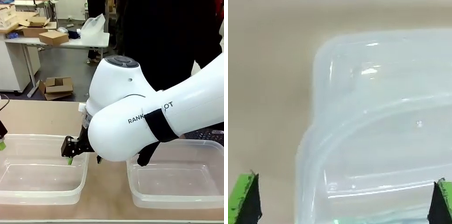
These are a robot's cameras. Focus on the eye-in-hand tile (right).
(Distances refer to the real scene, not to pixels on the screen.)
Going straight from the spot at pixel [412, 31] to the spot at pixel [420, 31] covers 0.5 centimetres.
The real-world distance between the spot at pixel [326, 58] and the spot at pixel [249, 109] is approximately 6.5 centimetres.
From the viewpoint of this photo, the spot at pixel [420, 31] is 20.9 centimetres away.
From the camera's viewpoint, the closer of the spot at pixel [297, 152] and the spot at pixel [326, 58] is the spot at pixel [326, 58].
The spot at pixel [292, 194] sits 28.2 centimetres from the camera.
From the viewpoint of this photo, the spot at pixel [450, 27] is 21.1 centimetres away.
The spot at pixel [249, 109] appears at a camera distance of 21.8 centimetres.
